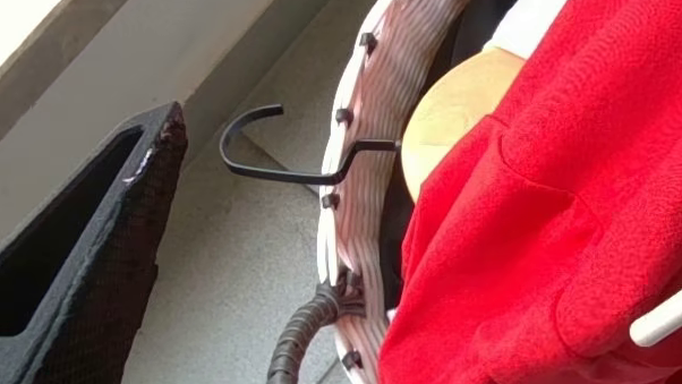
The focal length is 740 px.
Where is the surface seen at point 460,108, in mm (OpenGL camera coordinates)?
(60, 42, -358)

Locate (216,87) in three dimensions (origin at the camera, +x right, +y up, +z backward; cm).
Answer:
(-11.1, 9.7, -68.7)

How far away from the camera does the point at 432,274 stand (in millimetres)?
289

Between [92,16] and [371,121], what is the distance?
0.833 feet

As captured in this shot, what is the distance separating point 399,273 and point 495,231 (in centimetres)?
14.3

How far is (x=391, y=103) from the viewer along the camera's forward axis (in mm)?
407

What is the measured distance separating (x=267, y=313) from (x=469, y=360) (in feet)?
1.507

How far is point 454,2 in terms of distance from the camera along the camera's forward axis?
41.6cm

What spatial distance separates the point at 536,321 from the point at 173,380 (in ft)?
1.856

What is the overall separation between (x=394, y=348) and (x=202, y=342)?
0.443m

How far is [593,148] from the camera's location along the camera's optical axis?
21.6 cm

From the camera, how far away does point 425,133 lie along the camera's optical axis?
0.366m

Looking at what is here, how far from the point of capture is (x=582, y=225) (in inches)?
9.22

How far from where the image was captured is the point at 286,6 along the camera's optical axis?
68.9 cm

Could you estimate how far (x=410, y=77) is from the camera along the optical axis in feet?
1.366

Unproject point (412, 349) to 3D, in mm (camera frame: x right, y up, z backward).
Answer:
(32, -67, -318)

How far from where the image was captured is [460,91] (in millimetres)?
359

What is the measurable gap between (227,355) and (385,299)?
1.213ft
